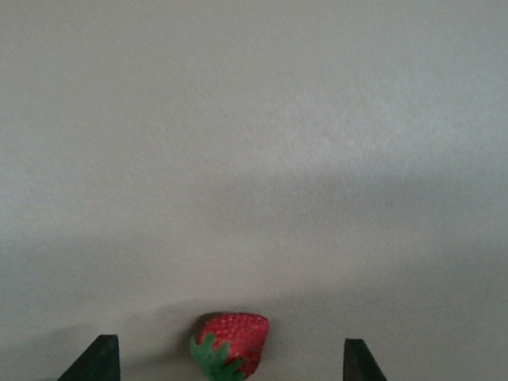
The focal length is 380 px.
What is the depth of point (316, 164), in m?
0.197
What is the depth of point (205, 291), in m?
0.189
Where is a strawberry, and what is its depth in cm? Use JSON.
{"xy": [230, 348], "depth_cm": 16.9}
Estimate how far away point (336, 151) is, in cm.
19.9
